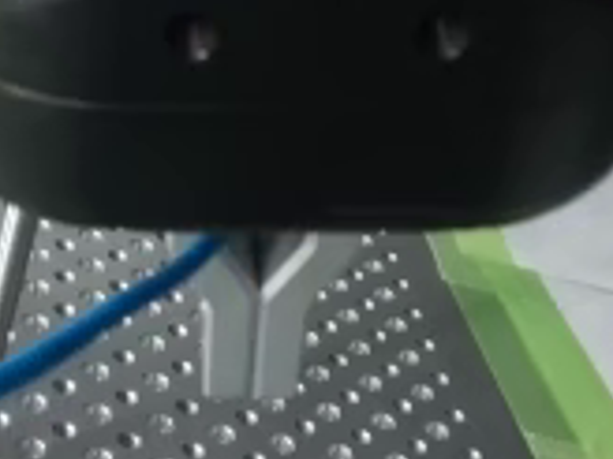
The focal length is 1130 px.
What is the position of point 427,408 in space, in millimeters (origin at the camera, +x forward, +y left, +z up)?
(401, -42, -63)

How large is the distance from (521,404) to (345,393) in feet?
0.236

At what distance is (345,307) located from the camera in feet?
1.440

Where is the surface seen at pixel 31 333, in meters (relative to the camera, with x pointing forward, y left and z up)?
(0.357, 0.088, -0.033)

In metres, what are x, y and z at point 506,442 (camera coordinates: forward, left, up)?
(0.400, -0.069, -0.074)

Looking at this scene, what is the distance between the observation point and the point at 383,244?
494 millimetres

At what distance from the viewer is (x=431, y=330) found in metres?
0.447

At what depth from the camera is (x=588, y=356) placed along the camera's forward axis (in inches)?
18.63

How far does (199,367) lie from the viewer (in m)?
0.374

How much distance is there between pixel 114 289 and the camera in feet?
1.321

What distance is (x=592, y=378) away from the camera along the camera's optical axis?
0.458 metres

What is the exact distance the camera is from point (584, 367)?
18.25 inches

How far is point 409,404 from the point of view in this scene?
400 millimetres

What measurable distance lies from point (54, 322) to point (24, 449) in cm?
6.1

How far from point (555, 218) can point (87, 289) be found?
28.2 cm
